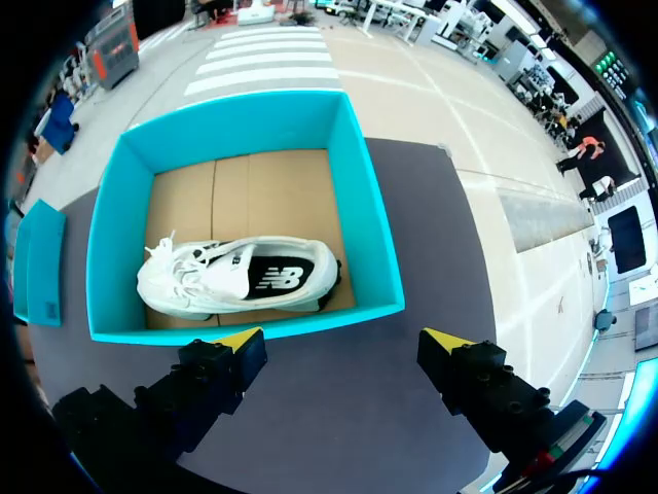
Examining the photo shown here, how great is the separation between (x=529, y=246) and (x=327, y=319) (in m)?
2.489

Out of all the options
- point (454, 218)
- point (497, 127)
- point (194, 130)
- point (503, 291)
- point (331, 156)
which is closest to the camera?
point (194, 130)

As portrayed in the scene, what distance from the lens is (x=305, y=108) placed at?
0.868 ft

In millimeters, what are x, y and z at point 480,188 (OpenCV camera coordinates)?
(1211, -568, 1573)

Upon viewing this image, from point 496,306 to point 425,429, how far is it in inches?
56.85

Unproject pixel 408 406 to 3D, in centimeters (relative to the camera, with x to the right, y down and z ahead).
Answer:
(11.5, 26.8, 30.0)

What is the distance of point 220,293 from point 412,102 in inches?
88.64

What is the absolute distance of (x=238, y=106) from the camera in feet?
0.738

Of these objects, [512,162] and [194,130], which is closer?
[194,130]

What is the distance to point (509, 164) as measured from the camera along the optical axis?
6.147 feet

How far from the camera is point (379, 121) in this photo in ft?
4.804

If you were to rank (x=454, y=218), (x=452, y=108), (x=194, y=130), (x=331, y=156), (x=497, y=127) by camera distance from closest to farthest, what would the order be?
(x=194, y=130), (x=331, y=156), (x=454, y=218), (x=452, y=108), (x=497, y=127)

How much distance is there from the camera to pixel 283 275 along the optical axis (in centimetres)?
26.6

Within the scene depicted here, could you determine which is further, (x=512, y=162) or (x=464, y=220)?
(x=512, y=162)

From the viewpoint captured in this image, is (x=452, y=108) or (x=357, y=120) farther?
(x=452, y=108)

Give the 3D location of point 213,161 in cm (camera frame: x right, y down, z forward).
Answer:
(-23.6, -16.8, 31.7)

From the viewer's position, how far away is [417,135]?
1530 mm

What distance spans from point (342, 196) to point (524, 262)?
7.037ft

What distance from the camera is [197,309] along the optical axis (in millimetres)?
203

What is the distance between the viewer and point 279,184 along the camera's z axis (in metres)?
0.337

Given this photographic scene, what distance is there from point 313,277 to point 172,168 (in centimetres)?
35.5

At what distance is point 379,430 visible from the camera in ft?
0.913

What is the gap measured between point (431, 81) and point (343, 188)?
2.834 m
